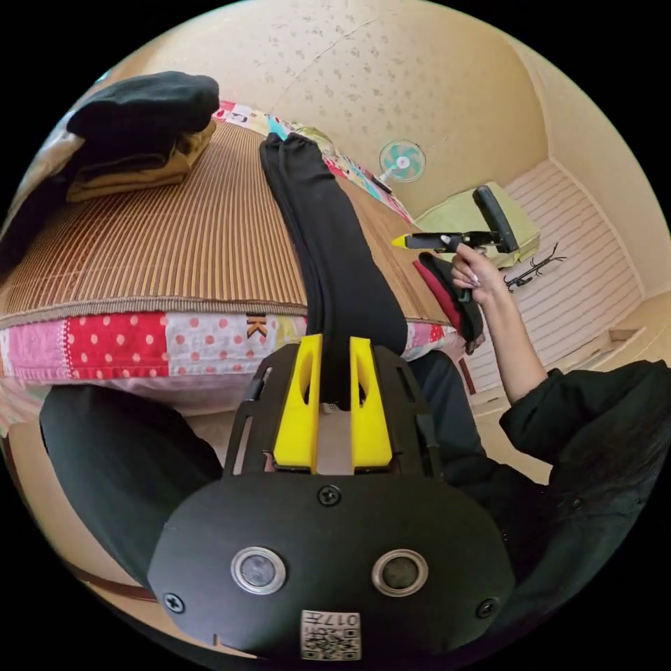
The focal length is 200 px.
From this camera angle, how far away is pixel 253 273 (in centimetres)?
21.5

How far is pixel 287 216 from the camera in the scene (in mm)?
299

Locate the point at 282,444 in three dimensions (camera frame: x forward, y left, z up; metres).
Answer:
(0.064, 0.021, -0.037)

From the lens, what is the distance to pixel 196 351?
0.17 meters

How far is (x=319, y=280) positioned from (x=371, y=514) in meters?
0.27

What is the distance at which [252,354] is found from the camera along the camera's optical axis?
206 millimetres

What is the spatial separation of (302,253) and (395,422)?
272 mm

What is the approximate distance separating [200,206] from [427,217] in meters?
2.18

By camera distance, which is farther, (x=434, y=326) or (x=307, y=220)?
(x=434, y=326)

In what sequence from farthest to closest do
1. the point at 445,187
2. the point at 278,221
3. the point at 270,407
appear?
the point at 445,187 → the point at 278,221 → the point at 270,407

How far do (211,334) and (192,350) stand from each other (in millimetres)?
25

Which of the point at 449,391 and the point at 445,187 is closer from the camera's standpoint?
the point at 449,391

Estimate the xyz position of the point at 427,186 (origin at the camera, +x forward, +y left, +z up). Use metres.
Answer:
(1.396, -0.812, 1.430)

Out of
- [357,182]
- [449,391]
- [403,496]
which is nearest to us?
[403,496]

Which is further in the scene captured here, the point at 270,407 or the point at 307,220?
the point at 307,220

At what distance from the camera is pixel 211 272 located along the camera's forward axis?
0.18 m

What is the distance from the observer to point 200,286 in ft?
0.55

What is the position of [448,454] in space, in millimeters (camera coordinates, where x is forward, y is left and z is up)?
(322, -216, -224)

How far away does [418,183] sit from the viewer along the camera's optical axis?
4.435ft

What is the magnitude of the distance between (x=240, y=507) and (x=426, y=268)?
2.620 ft

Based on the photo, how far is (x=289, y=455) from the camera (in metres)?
0.06

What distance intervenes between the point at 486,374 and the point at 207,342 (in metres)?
2.57

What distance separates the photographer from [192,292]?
158 millimetres
